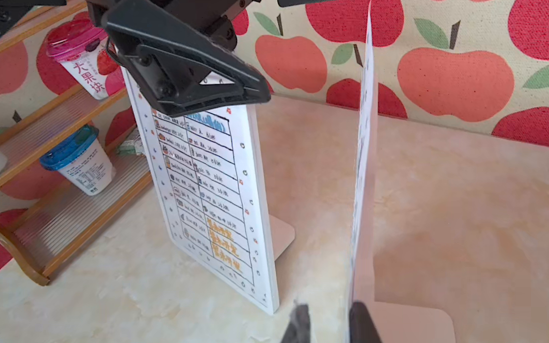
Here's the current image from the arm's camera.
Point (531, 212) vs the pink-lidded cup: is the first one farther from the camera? no
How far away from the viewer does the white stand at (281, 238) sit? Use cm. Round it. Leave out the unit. 52
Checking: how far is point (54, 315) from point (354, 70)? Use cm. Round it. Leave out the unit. 61
